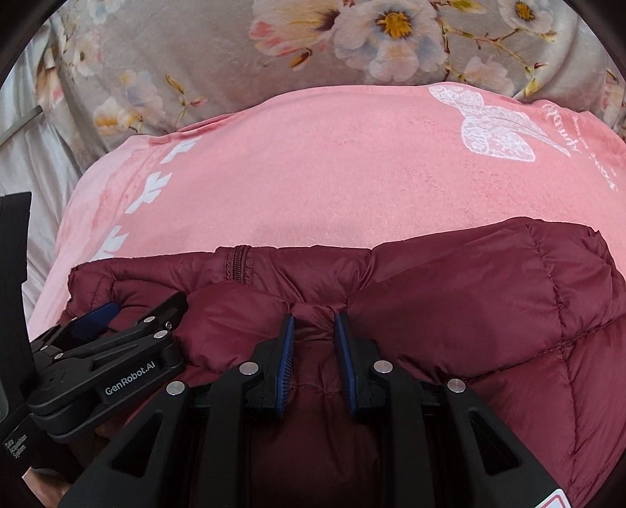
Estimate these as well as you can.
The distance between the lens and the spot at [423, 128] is 256mm.
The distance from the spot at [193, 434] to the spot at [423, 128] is 351mm.
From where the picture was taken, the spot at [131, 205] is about 369mm away.
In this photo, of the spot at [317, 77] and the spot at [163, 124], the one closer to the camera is the spot at [317, 77].
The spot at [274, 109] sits 375mm from the camera.
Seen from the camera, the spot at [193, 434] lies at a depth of 55mm.
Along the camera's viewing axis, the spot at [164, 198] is 334mm out.
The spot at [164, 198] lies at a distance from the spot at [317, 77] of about 373mm.
